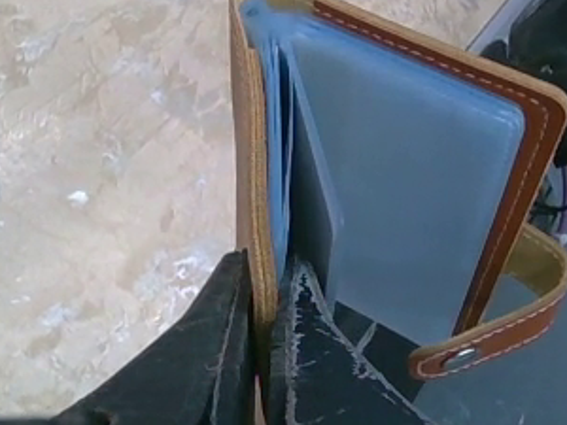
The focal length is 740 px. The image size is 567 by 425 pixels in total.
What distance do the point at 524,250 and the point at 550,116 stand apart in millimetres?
42

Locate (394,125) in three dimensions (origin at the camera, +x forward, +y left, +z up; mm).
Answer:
(153, -23, 18)

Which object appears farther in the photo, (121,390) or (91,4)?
(91,4)

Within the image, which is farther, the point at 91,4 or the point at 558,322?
the point at 558,322

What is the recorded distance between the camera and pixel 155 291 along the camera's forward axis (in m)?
0.388

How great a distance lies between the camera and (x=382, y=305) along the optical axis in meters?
0.171

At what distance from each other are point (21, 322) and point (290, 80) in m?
0.249

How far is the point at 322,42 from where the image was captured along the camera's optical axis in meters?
0.152

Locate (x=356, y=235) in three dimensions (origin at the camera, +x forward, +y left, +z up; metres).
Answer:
(0.164, -0.016, -0.005)

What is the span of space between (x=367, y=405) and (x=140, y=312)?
314 mm

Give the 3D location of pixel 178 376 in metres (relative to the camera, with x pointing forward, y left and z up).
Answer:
(0.087, 0.012, -0.019)

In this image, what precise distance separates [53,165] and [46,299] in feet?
0.220

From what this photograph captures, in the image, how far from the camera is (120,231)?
0.385 metres

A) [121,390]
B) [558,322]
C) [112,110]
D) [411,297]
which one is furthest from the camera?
[558,322]

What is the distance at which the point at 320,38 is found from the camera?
152mm

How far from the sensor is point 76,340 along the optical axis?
1.182 ft

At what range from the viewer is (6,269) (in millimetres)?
350

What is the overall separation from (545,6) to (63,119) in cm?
27.1

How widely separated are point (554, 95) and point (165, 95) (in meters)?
0.303

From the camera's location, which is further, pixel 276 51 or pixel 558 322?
pixel 558 322

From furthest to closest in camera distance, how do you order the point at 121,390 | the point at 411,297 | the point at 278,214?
the point at 411,297, the point at 278,214, the point at 121,390

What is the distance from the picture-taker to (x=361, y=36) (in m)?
0.153

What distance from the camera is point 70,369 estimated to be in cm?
35.6
